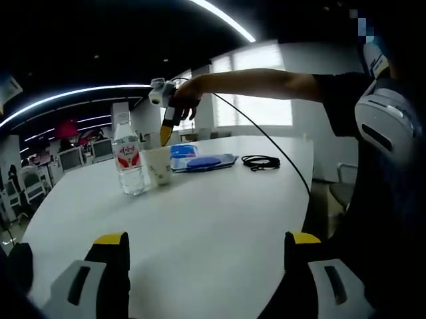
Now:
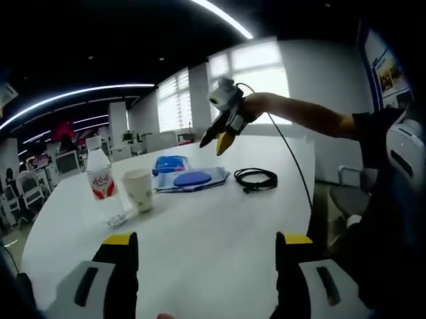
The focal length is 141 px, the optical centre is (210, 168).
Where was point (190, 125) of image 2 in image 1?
[193, 126]
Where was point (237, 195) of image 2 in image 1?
[245, 174]
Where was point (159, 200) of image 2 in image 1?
[174, 177]
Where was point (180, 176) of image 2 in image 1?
[191, 160]
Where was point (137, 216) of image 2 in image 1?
[155, 189]
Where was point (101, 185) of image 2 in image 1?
[127, 154]
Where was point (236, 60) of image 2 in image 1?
[239, 63]
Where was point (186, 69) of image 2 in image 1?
[189, 71]
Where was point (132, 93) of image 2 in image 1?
[135, 93]
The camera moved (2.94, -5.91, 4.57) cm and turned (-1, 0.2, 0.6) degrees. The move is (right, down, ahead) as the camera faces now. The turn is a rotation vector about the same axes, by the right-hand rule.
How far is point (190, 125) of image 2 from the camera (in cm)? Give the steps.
In image 1: (193, 126)
Lens distortion: small
Corrected for the turn = (193, 126) rotated by (1, -0.2, -0.6) degrees = (192, 123)
Disparity in x = 192 - 190 = 2 px, too small to triangulate
Depth: about 346.9 cm
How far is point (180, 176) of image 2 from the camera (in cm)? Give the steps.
In image 1: (191, 160)
Lens distortion: small
Corrected for the turn = (191, 160) rotated by (1, -0.2, -0.6) degrees = (190, 158)
Disparity in y = 158 - 176 = -18 px
Pixels from centre = 158 - 168 = -10 px
Depth = (focal length * move down - pixels from centre * move ahead) / disparity = (141 * (-5.91) - (-10) * 4.57) / (-18) = (-833.31 - (-45.7)) / (-18) = -787.61 / (-18) = 43.8 cm
